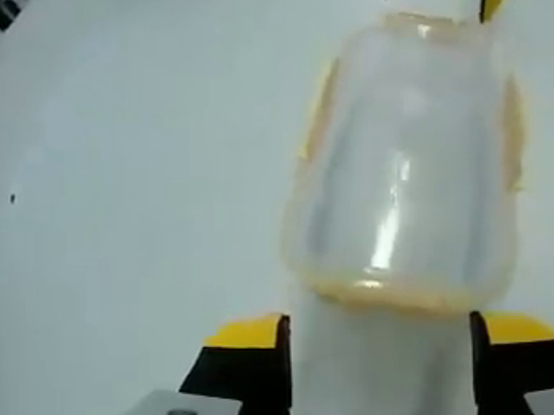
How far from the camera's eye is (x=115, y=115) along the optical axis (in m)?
0.321

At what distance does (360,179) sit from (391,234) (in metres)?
0.045

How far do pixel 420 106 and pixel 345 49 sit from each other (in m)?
0.091

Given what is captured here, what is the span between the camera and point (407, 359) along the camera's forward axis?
0.600 feet

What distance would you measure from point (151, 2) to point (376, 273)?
1.483 ft

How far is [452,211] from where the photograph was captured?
0.207 meters

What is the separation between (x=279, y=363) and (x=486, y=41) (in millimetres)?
322

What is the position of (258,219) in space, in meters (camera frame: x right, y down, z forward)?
(-0.013, 0.008, 0.240)

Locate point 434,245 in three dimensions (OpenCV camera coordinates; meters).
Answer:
(0.099, 0.026, 0.202)

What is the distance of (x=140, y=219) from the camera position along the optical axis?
26.5 centimetres

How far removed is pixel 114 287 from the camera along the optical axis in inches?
9.80

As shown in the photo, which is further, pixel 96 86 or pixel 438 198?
pixel 96 86

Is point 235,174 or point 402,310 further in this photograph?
point 235,174

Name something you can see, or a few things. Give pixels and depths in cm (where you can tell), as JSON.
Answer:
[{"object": "white table", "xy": [96, 187], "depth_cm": 29.1}, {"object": "clear plastic food container", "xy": [412, 169]}]

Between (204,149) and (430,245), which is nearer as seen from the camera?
(430,245)

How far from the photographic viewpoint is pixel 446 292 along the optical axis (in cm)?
19.0

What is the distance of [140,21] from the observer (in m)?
0.388

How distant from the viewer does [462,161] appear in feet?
0.714
